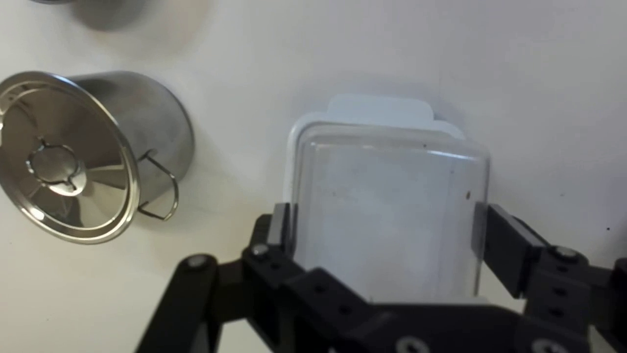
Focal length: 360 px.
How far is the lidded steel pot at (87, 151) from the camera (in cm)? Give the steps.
Real span ≈ 10.1 cm
Edges: (97, 74), (97, 243)
Span in the image = 243 - 74 = 169 px
Depth = focal length * real span / span in the image = 360 * 10.1 / 169 = 21.5 cm
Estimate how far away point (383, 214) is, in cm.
17.4
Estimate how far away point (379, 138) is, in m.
0.173
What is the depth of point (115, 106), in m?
0.194
